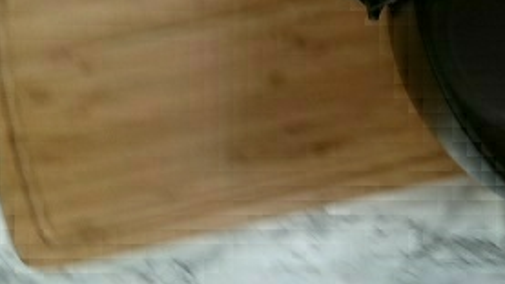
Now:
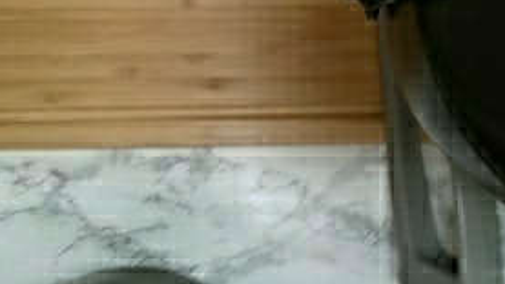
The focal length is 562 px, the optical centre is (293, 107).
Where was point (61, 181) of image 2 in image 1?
[189, 273]
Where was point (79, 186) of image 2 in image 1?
[207, 274]
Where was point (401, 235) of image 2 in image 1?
out of view
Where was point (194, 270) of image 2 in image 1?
out of view
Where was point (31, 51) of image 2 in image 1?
[137, 155]
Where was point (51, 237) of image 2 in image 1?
out of view
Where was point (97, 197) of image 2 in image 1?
[227, 280]
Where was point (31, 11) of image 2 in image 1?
[129, 117]
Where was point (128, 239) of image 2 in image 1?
out of view
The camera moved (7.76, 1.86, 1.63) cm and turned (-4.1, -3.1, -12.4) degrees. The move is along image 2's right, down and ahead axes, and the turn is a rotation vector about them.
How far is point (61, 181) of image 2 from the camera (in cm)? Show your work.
Match in image 1: (189, 273)
Lens distortion: small
Corrected for the turn = (189, 273) rotated by (4.1, 3.1, 12.4) degrees = (193, 207)
Parallax in x = 193 - 61 = 132 px
Pixels from centre = 193 - 293 = -100 px
Depth = (focal length * move right - pixels from centre * move ahead) / parallax = (562 * 7.76 - (-100) * 1.63) / 132 = (4361.12 - (-163)) / 132 = 4524.12 / 132 = 34.3 cm
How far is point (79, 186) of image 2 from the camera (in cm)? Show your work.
Match in image 1: (207, 274)
Lens distortion: small
Corrected for the turn = (207, 274) rotated by (4.1, 3.1, 12.4) degrees = (210, 212)
Parallax in x = 210 - 79 = 131 px
Pixels from centre = 210 - 293 = -83 px
Depth = (focal length * move right - pixels from centre * move ahead) / parallax = (562 * 7.76 - (-83) * 1.63) / 131 = (4361.12 - (-135.29)) / 131 = 4496.41 / 131 = 34.3 cm
